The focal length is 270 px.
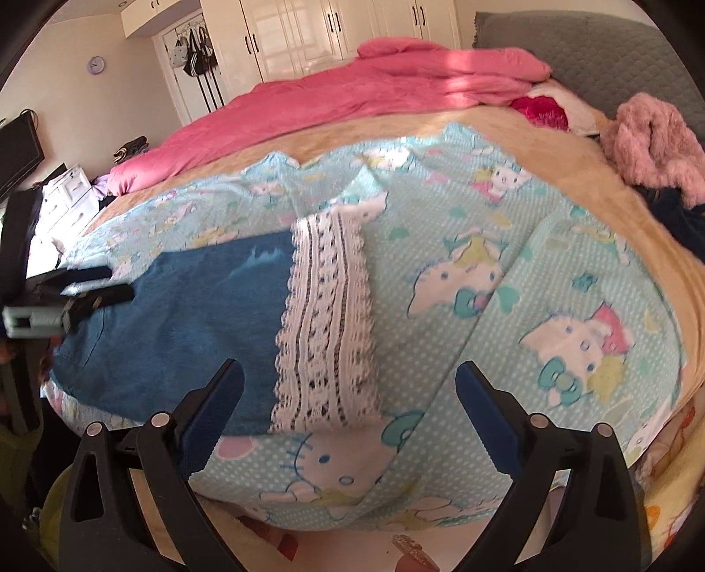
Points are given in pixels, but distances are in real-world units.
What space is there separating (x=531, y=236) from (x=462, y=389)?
0.200 metres

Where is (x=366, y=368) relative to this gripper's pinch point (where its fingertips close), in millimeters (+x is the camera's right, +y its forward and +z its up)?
(9, 24, -10)

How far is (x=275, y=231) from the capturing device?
0.963ft

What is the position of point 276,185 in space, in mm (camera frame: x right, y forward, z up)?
(-125, 429, 178)

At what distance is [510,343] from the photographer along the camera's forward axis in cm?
16.2

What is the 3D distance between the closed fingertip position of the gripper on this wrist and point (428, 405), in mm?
64

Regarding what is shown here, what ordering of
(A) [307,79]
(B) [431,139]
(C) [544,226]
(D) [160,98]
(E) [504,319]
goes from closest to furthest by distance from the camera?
(E) [504,319] < (C) [544,226] < (B) [431,139] < (A) [307,79] < (D) [160,98]

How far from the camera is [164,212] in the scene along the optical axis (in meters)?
0.495

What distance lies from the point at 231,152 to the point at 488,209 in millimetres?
746

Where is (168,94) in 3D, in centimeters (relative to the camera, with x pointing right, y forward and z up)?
(-231.3, 215.1, 248.6)

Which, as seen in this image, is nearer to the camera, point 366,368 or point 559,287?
point 366,368

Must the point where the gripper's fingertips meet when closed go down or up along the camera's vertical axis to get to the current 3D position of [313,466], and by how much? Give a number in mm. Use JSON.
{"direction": "down", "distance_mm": 79}

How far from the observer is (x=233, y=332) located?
210 millimetres

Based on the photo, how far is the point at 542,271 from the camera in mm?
194

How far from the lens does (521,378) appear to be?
14.6cm

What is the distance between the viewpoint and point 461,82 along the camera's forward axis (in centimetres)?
67.5

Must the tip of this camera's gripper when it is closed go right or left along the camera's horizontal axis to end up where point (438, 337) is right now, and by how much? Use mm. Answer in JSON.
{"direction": "right", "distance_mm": 60}

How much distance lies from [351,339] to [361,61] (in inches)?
45.62

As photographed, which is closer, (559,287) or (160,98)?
(559,287)

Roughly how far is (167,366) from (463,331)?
251mm

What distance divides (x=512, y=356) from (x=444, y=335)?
52 mm

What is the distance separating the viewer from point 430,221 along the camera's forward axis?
0.272m

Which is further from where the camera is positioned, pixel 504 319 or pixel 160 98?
pixel 160 98

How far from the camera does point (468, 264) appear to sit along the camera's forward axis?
216mm

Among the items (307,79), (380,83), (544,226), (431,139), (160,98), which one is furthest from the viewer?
(160,98)

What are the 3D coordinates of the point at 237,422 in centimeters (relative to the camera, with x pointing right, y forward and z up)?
(-7.7, 15.7, -9.1)

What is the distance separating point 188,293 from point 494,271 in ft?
0.993
